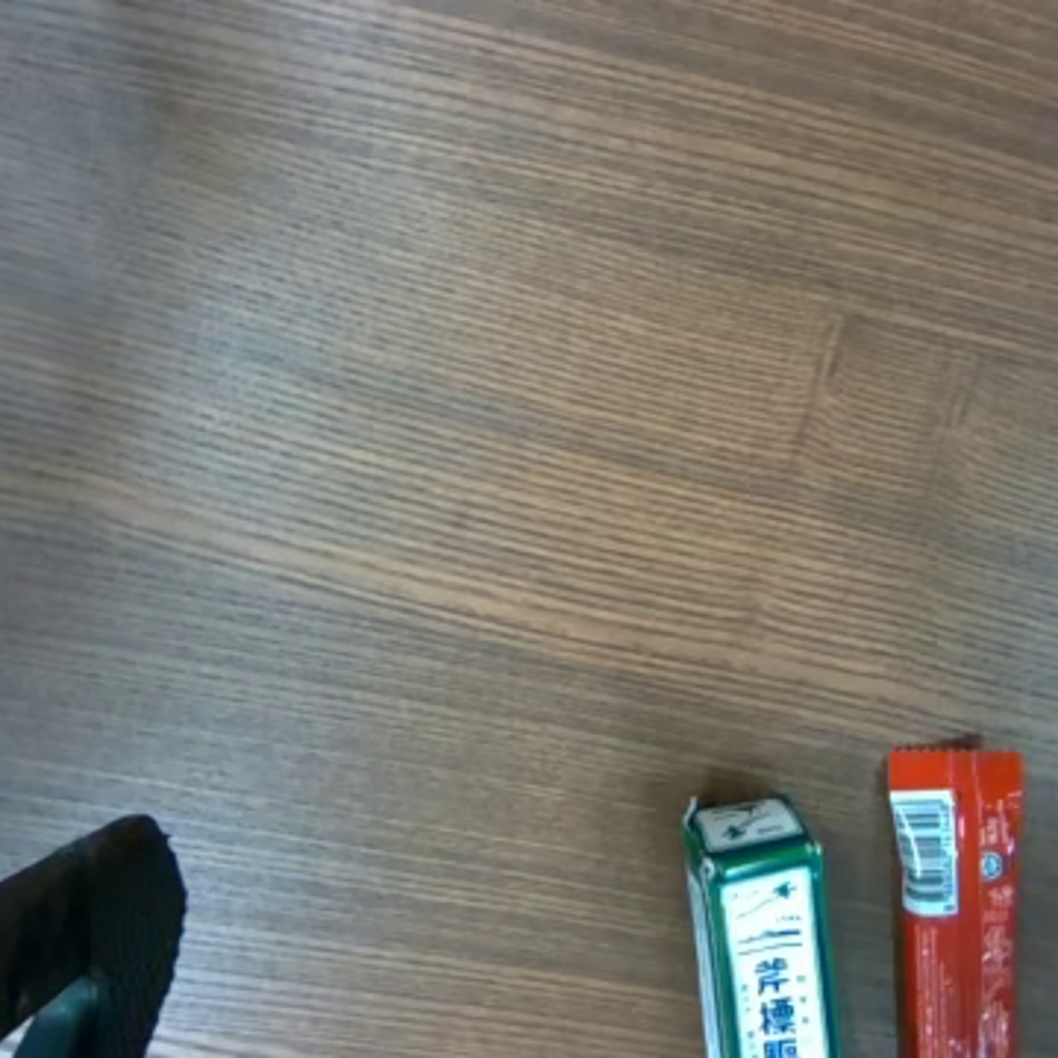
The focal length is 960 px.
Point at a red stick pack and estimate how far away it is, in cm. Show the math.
Pixel: (953, 783)
Edges: (903, 903), (1015, 903)
Size in the image = 1015 - 903 = 112 px
Actual size ≈ 3.0 cm
Distance from the camera = focal length * actual size / size in the image = 960 * 3.0 / 112 = 25.7 cm
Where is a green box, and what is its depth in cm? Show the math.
Pixel: (756, 856)
Edges: (699, 937), (825, 923)
Size in the image = sqrt((825 - 699)^2 + (937 - 923)^2) = 127 px
Actual size ≈ 3.0 cm
Distance from the camera = focal length * actual size / size in the image = 960 * 3.0 / 127 = 22.7 cm
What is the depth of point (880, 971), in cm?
25.9
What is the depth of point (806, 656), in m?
0.246
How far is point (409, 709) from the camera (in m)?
0.237
